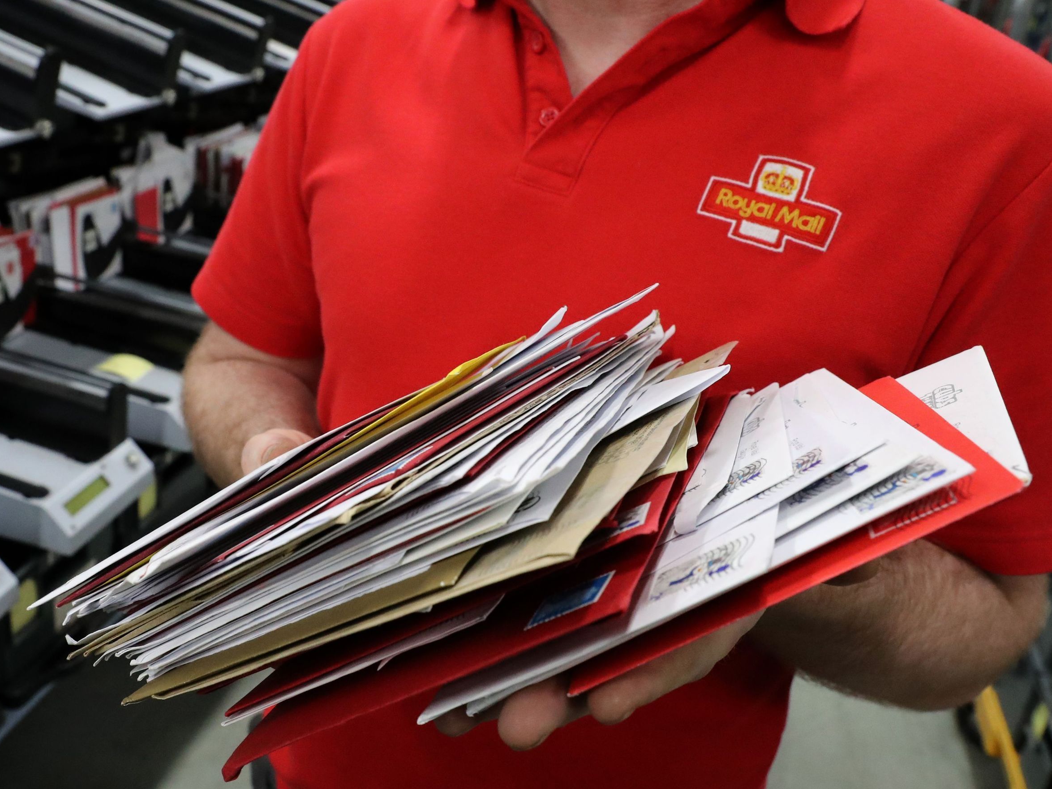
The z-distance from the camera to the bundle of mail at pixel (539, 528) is 53.1cm.
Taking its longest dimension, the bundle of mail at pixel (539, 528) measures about 36.0cm.
